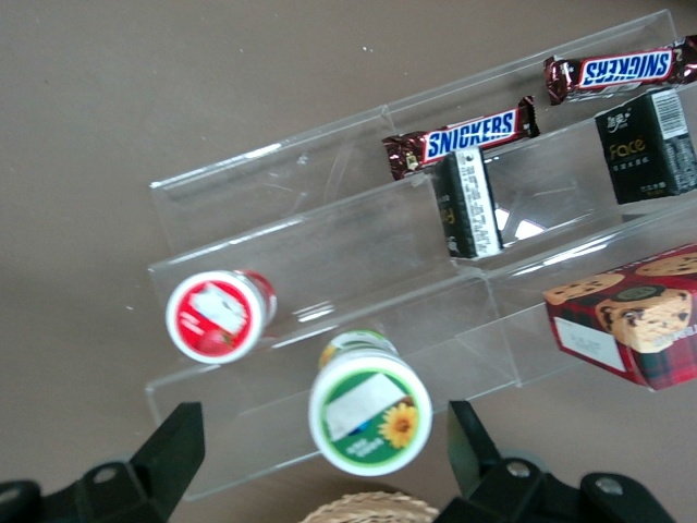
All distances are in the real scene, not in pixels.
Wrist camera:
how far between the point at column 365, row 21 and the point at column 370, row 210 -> 21.5 centimetres.
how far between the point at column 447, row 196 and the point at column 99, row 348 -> 35.9 centimetres.
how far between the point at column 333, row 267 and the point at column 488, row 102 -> 24.0 centimetres.
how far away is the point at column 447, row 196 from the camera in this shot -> 29.5 centimetres.
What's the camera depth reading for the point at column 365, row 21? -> 41.8 centimetres.
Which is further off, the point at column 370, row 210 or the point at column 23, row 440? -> The point at column 23, row 440.
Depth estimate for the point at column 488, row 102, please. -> 42.3 centimetres.
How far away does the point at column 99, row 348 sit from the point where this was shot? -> 40.8 centimetres.
